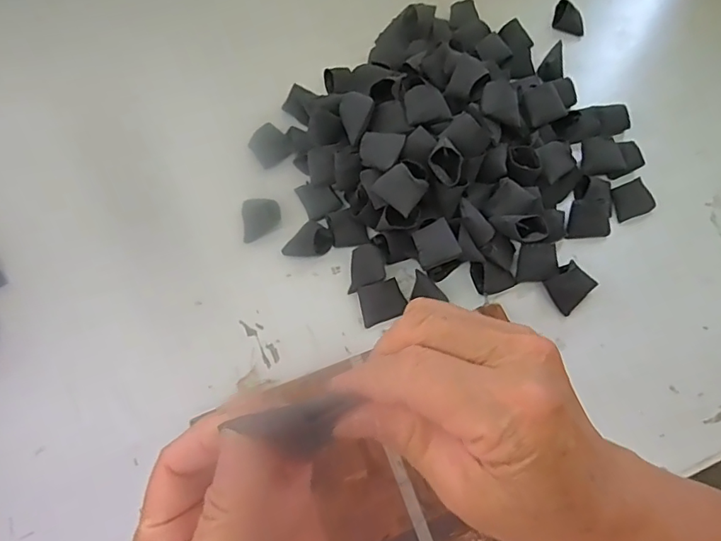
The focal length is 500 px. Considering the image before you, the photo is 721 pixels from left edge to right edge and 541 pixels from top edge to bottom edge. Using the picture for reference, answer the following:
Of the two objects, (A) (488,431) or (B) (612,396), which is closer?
(A) (488,431)

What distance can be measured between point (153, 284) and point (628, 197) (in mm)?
462

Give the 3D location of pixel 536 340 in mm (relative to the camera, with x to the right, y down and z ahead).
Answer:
(58, 23, 163)

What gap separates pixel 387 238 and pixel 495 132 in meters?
0.14

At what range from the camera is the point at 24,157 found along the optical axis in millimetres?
552

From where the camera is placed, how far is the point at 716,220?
48.2 cm

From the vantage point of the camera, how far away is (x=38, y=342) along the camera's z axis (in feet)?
1.47

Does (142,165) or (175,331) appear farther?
(142,165)

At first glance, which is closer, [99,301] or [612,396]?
[612,396]

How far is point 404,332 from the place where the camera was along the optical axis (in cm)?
17.7

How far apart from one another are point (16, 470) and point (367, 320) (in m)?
0.29

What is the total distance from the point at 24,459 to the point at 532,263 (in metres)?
0.45

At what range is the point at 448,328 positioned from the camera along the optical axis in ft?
0.57

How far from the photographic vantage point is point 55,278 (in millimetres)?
472

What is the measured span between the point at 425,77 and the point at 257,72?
0.685ft

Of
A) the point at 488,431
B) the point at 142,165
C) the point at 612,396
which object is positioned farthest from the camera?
the point at 142,165

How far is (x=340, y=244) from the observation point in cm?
47.7

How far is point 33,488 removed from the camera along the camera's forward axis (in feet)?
1.29

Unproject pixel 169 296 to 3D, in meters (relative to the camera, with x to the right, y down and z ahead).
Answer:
(-0.170, 0.023, 0.461)

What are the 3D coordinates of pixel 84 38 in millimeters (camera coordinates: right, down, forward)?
(-408, -344, 769)

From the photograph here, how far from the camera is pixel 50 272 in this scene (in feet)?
1.56

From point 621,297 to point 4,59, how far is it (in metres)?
0.83

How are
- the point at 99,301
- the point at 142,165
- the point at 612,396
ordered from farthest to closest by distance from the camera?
the point at 142,165 → the point at 99,301 → the point at 612,396
